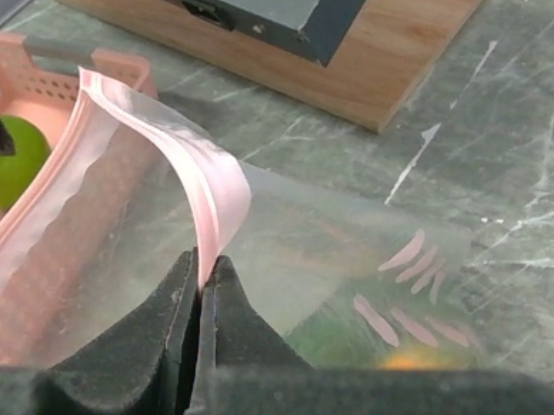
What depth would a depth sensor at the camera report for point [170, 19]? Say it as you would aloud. twenty-five inches
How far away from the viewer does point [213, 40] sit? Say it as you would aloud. twenty-four inches
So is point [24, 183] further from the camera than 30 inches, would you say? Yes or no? no
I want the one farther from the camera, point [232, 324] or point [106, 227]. point [106, 227]
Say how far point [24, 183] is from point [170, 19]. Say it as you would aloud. ten inches
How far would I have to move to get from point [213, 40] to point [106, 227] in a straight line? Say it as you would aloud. nine inches
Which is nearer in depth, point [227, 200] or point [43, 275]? point [227, 200]
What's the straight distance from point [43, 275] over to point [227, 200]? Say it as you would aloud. fourteen inches
